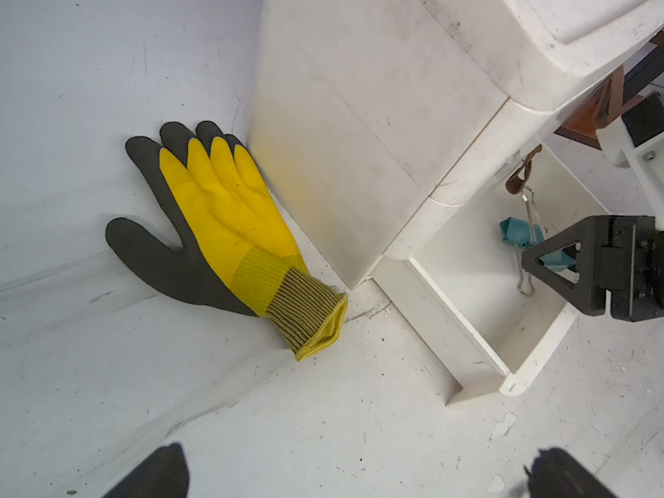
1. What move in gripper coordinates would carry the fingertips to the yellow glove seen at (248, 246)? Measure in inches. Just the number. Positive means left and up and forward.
3.8, -2.2, 8.8
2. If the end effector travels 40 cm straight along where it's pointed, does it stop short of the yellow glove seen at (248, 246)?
No
